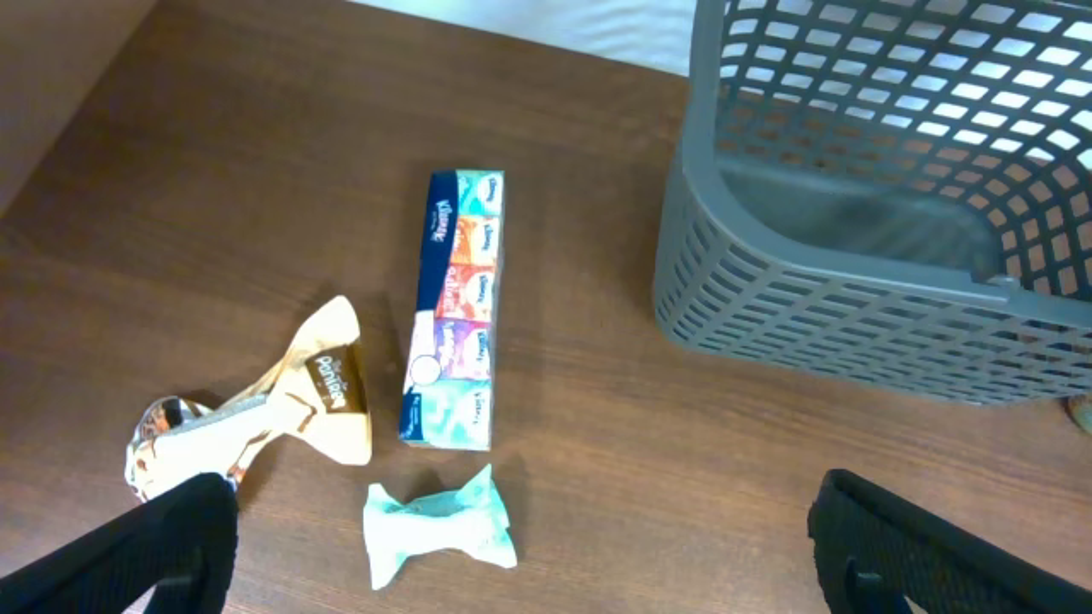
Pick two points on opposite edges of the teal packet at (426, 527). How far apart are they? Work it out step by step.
Physical size ≈ 11.5 cm
Edge pixels: (364, 538), (507, 514)
Apparent size = √((507 - 364)² + (538 - 514)²) = 145 px
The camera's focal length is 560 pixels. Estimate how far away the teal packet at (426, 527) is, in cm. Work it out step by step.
Distance = focal length · physical size / apparent size = 560 · 11.5 / 145 = 44.4 cm
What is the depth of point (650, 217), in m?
0.610
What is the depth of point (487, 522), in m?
0.442
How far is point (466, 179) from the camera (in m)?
0.545
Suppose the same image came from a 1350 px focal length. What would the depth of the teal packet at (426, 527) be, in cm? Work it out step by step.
Distance = focal length · physical size / apparent size = 1350 · 11.5 / 145 = 107.1 cm
